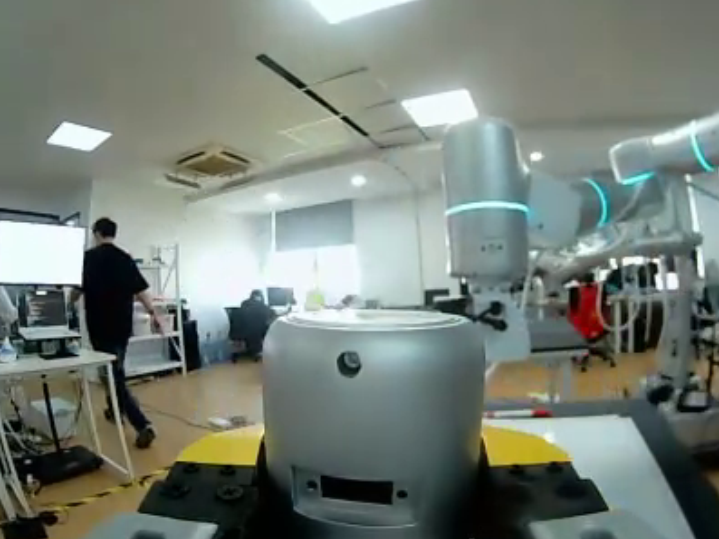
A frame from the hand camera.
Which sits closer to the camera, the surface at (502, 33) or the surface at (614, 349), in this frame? The surface at (502, 33) is nearer.
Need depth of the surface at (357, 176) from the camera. It's roughly 479cm from the lens.
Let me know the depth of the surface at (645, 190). Roughly 57cm.
